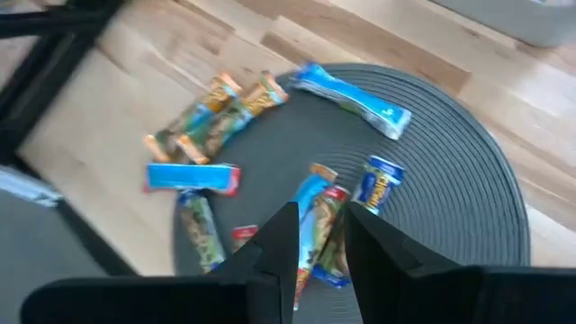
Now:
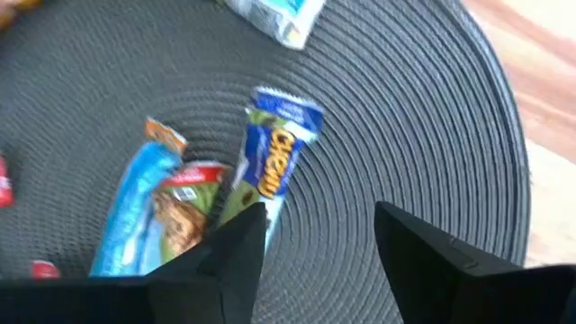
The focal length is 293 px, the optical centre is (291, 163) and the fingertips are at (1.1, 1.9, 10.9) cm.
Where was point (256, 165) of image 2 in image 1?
[366, 191]
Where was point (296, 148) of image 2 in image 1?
[389, 186]
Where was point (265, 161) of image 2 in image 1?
[372, 190]
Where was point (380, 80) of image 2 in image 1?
[436, 160]
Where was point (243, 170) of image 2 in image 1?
[358, 194]
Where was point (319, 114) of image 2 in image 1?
[402, 172]
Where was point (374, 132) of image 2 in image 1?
[430, 186]
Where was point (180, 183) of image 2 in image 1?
[327, 194]
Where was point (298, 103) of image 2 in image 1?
[391, 165]
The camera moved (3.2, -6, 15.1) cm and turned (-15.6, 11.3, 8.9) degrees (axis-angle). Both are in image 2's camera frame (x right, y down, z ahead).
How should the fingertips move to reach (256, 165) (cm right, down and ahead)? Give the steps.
Same point in image 1: (366, 191)
Lens distortion: small
Without the rotation = (366, 191) rotated by (15.6, -11.3, -8.9) degrees = (304, 104)
Shift in y = 104 − 165 = -61 px
Pixels from centre = 104 − 163 = -59 px
Depth = (focal length × move down − pixels from centre × move ahead) / shift = (293 × (-6) − (-59) × 15.1) / (-61) = (-1758 − (-890.9)) / (-61) = -867.1 / (-61) = 14.2 cm
Right of the camera = (x − centre x) × depth / focal length = (256 − 291) × 14.2 / 293 = -1.7 cm
Down from the camera = (y − centre y) × depth / focal length = (165 − 163) × 14.2 / 293 = 0.1 cm
Offset = (right, down, depth) − fingertips = (-1.7, 0.1, 14.2) − (1.1, 1.9, 10.9) = (-2.8, -1.8, 3.3) cm
Between the fingers? no
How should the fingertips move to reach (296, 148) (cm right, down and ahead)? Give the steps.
Same point in image 1: (389, 186)
Lens distortion: small
Without the rotation = (389, 186) rotated by (15.6, -11.3, -8.9) degrees = (325, 95)
Shift in y = 95 − 148 = -53 px
Pixels from centre = 95 − 163 = -68 px
Depth = (focal length × move down − pixels from centre × move ahead) / shift = (293 × (-6) − (-68) × 15.1) / (-53) = (-1758 − (-1026.8)) / (-53) = -731.2 / (-53) = 13.8 cm
Right of the camera = (x − centre x) × depth / focal length = (296 − 291) × 13.8 / 293 = 0.2 cm
Down from the camera = (y − centre y) × depth / focal length = (148 − 163) × 13.8 / 293 = -0.7 cm
Offset = (right, down, depth) − fingertips = (0.2, -0.7, 13.8) − (1.1, 1.9, 10.9) = (-0.9, -2.6, 2.9) cm
Between the fingers? no
